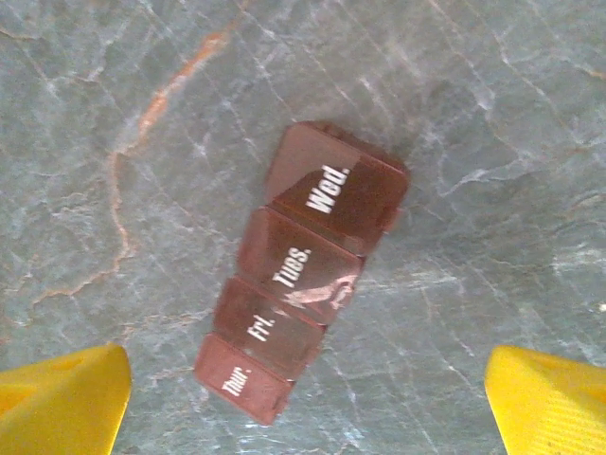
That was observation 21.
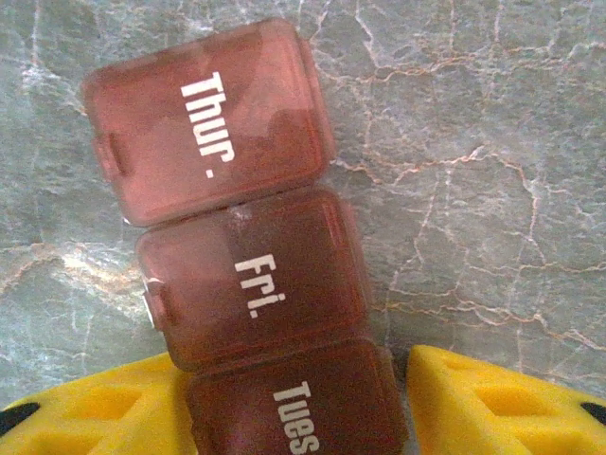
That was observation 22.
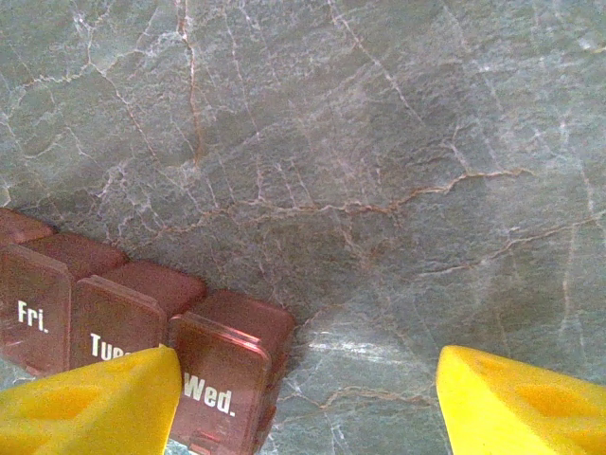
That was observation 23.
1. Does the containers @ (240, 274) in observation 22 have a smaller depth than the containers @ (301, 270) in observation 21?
Yes
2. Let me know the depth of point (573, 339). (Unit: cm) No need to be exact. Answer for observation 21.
Approx. 12 cm
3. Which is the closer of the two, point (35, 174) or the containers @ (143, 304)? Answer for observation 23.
The containers @ (143, 304)
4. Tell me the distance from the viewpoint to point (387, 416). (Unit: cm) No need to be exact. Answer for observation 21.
Approx. 15 cm
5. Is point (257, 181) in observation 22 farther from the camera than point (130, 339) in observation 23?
No
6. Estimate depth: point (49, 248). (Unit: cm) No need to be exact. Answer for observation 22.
Approx. 9 cm
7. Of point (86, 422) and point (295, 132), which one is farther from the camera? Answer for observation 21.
Point (295, 132)
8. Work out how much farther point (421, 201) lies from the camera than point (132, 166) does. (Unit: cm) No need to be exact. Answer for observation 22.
Approx. 2 cm
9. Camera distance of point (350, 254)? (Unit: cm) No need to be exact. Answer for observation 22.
Approx. 7 cm
